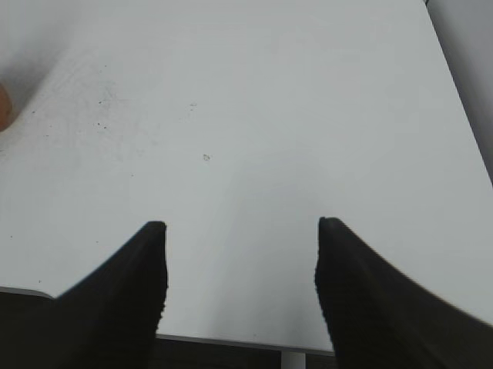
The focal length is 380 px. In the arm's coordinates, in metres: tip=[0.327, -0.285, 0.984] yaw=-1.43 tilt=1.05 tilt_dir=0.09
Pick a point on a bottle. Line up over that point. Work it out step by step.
Bottle: at (4, 108)
Spot straight below the gripper: (214, 364)
Error right in the picture ≈ -0.237 m
Error up in the picture ≈ 0.254 m
Picture right, in the arm's axes = (cos(yaw), sin(yaw)) = (cos(-1.43), sin(-1.43)) = (0.140, -0.990)
Picture up, in the arm's axes = (-sin(yaw), cos(yaw)) = (0.990, 0.140)
Move = error right × picture right + error up × picture up = -0.237 × (0.140, -0.990) + 0.254 × (0.990, 0.140) = (0.218, 0.270) m
New position = tip + move = (0.327, -0.285) + (0.218, 0.270) = (0.545, -0.015) m
Distance to move = √(0.218² + 0.270²) = 0.347 m
Already lined up (within 0.02 m)? 0.347 ≥ 0.02, so no
